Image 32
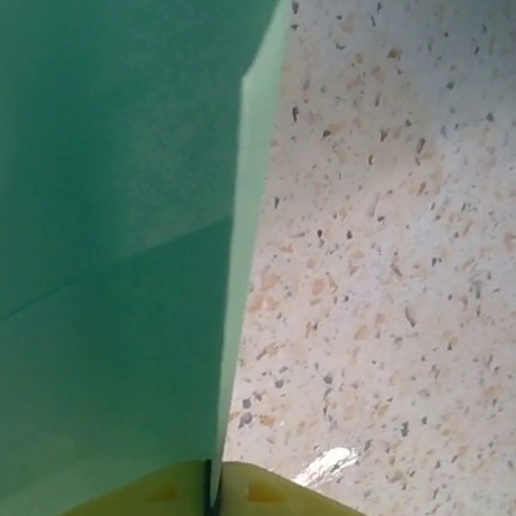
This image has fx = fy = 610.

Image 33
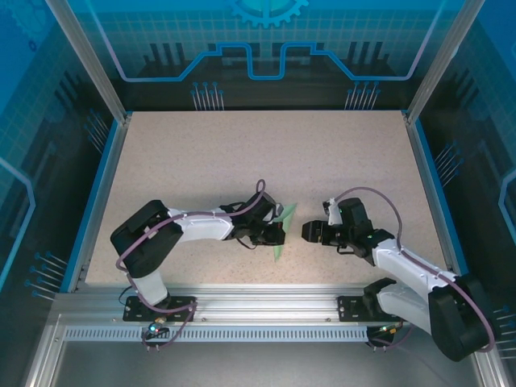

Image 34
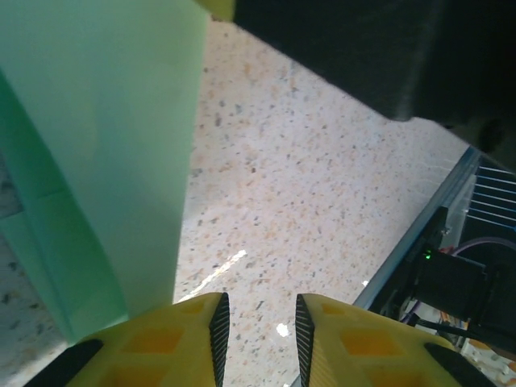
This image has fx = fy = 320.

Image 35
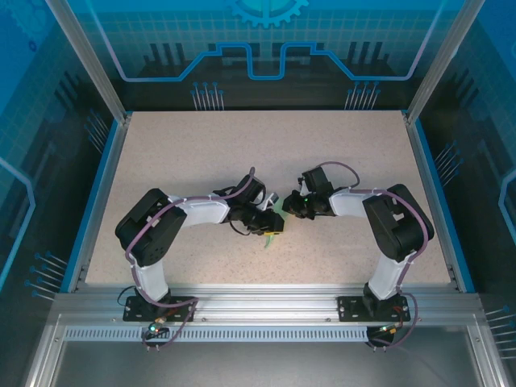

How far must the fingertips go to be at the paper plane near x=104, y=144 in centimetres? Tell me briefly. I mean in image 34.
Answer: Something like 6.3 centimetres.
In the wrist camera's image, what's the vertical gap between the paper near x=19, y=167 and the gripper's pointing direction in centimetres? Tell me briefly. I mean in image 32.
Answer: 4.7 centimetres up relative to the gripper axis.
